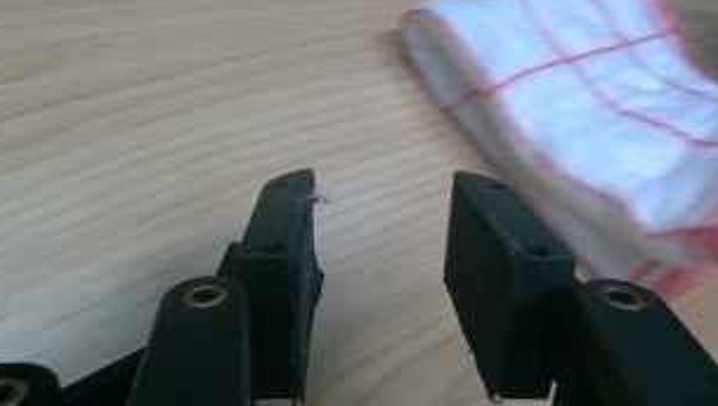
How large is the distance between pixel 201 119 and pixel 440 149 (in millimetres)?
79

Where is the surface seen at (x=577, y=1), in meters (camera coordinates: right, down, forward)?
(0.090, -0.084, 0.216)

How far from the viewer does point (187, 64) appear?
165mm

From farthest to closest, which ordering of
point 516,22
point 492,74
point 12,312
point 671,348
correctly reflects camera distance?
point 516,22, point 492,74, point 12,312, point 671,348

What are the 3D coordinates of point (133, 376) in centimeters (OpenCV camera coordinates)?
(-3.0, 2.3, 6.7)

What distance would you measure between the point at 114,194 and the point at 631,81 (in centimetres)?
18.9

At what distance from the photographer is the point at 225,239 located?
134 millimetres

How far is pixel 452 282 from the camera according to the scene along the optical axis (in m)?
0.102

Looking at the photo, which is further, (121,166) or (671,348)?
(121,166)

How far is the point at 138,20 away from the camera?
170 mm

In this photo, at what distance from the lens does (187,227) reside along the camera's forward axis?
0.133 m

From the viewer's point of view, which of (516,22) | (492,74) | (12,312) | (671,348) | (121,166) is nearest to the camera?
(671,348)

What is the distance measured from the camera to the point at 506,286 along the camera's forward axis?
0.257 ft

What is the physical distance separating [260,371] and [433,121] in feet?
0.415

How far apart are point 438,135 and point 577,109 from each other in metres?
0.048

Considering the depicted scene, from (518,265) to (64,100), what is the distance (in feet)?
0.439

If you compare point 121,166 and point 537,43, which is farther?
point 537,43

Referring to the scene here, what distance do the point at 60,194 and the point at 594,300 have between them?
124 mm

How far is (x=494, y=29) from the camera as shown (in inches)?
7.15

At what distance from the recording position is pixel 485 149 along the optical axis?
0.581 feet

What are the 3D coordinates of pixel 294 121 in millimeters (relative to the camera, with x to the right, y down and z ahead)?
(-21, -26, 165)

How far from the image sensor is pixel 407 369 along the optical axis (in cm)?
12.9

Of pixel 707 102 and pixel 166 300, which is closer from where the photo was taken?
pixel 166 300
